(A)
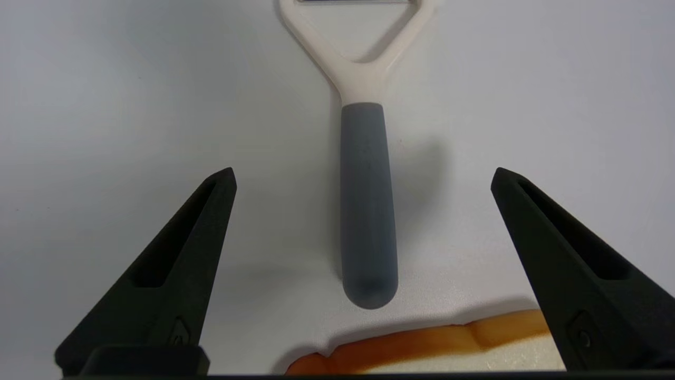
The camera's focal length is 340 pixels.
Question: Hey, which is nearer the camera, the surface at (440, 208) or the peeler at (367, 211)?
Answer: The closer one is the peeler at (367, 211).

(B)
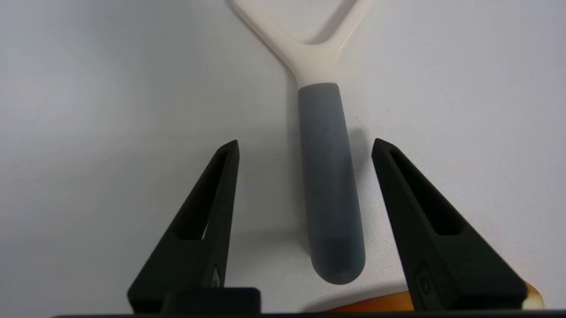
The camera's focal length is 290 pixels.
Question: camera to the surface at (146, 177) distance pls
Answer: About 5.2 in from the camera.

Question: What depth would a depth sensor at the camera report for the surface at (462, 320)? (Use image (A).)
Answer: The surface at (462, 320) sits about 6.3 in away.

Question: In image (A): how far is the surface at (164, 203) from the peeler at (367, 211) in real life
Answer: About 3.6 in, straight-line.

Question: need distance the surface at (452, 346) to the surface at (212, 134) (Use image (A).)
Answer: Somewhere around 5.6 in.

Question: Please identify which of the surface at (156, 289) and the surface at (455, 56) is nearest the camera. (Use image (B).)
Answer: the surface at (156, 289)

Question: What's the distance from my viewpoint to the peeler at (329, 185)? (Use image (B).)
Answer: I'd estimate 4.6 in.

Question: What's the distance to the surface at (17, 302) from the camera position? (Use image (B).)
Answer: I'd estimate 5.3 in.

